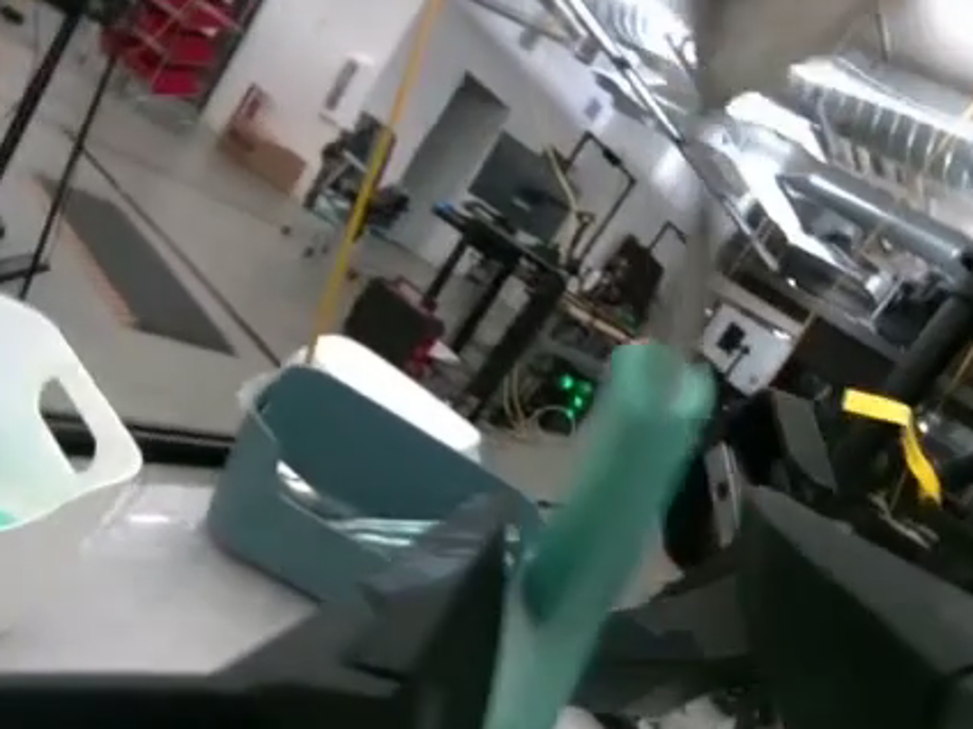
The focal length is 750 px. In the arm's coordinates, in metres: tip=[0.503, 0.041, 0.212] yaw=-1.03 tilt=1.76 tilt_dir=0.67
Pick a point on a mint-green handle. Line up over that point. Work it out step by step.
Mint-green handle: at (654, 410)
Spot straight below the gripper: (587, 561)
Error right in the image: about -0.007 m (measured in the arm's xy plane; from this camera angle, the point appears right of the landing spot)
Error up in the image: about -0.009 m (measured in the arm's xy plane; from this camera angle, the point appears above the landing spot)
Image right, in the arm's axes = (cos(yaw), sin(yaw)) = (cos(-1.03), sin(-1.03)) = (0.515, -0.857)
Image up, in the arm's axes = (-sin(yaw), cos(yaw)) = (0.857, 0.515)
Move = error right * image right + error up * image up = -0.007 * (0.515, -0.857) + (-0.009) * (0.857, 0.515) = (-0.011, 0.001) m
Target = tip + move = (0.503, 0.041) + (-0.011, 0.001) = (0.492, 0.042) m
Distance to move = sqrt((-0.011)^2 + 0.001^2) = 0.011 m
Lined up already (within 0.02 m)? 0.011 < 0.02, so yes
